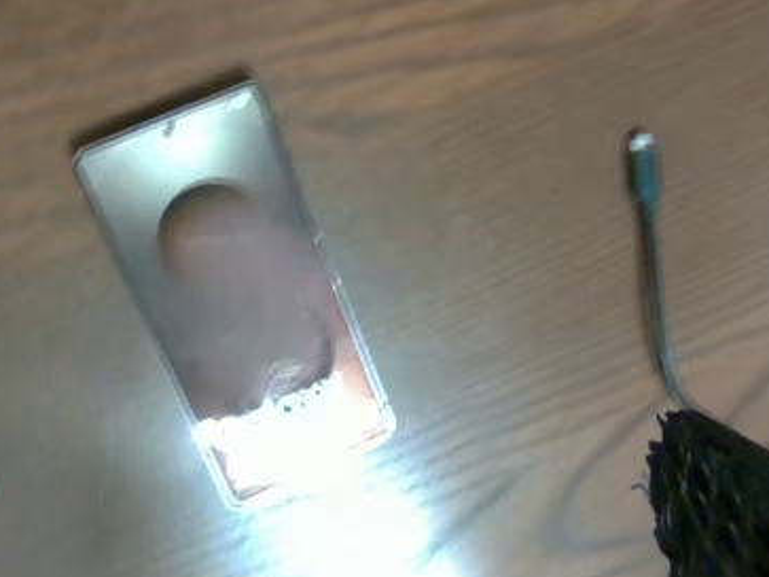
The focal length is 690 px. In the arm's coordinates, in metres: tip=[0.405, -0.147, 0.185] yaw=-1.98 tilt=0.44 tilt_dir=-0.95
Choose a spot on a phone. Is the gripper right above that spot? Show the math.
Phone: pixel (236, 287)
Where the gripper would land: (184, 253)
Gap right in the image ≈ 0.022 m
Gap up in the image ≈ -0.015 m
Image right, in the arm's axes = (cos(yaw), sin(yaw)) = (cos(-1.98), sin(-1.98)) = (-0.398, -0.917)
Image up, in the arm's axes = (-sin(yaw), cos(yaw)) = (0.917, -0.398)
Move = gap right × image right + gap up × image up = 0.022 × (-0.398, -0.917) + (-0.015) × (0.917, -0.398) = (-0.023, -0.014) m
Target = tip + move = (0.405, -0.147) + (-0.023, -0.014) = (0.382, -0.161) m
Length of the move = √((-0.023)² + (-0.014)²) = 0.027 m
Lined up (within 0.02 m)? 0.027 ≥ 0.02, so no
